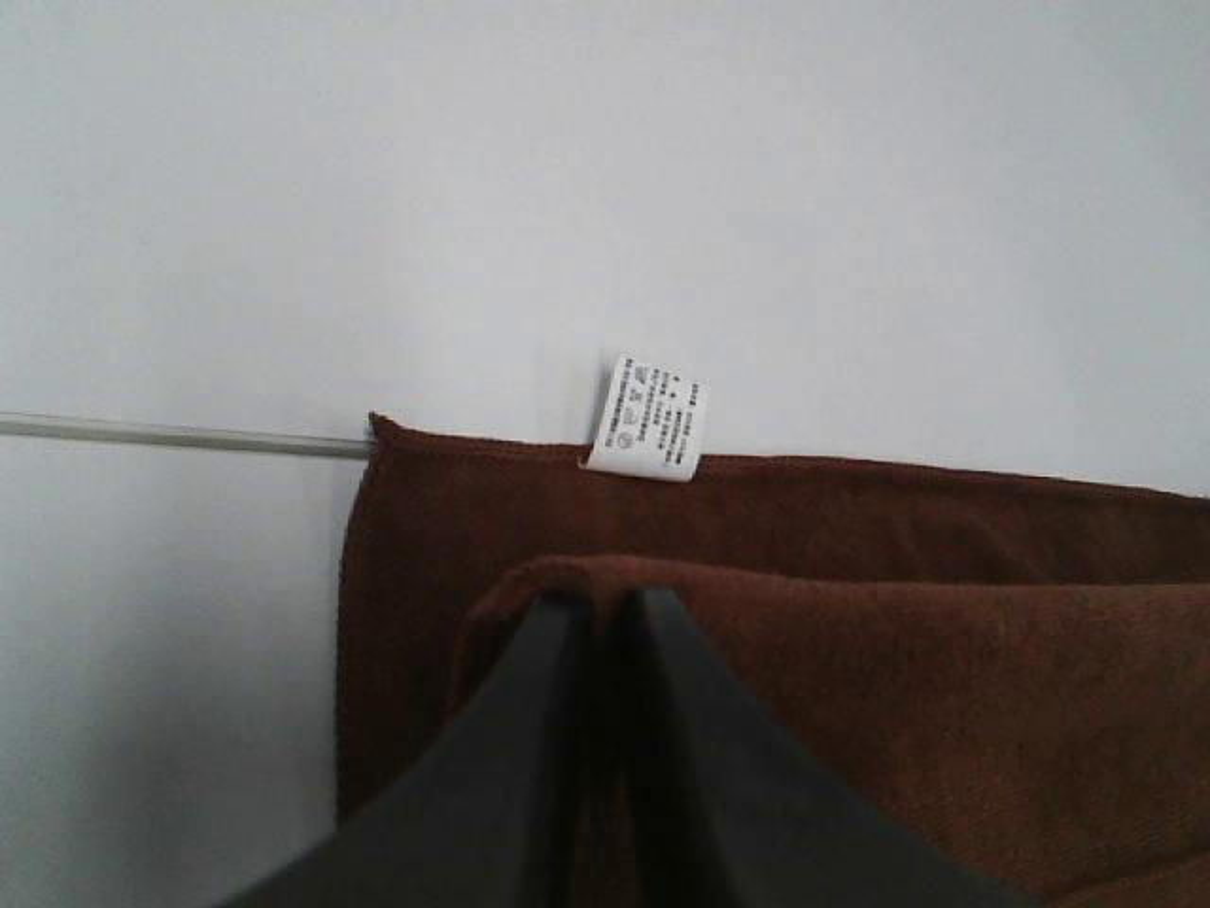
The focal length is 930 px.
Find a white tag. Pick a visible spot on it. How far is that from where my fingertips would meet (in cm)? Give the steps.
Where the fingertips would meet: pixel (601, 658), depth ~ 12.1 cm
White tag: pixel (647, 419), depth ~ 22.5 cm
Ahead = object depth - fingertip depth = 22.5 - 12.1 = 10.4 cm
Right of the fingertips ~ 1.1 cm
Down from the fingertips ~ -3.0 cm
Total distance = sqrt(ahead**2 + right**2 + down**2) = sqrt(10.4**2 + 1.1**2 + (-3.0)**2) = 10.9 cm
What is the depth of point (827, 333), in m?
0.28
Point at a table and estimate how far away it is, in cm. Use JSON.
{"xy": [180, 436], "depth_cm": 18.6}
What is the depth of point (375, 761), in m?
0.17
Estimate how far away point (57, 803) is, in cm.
15.1
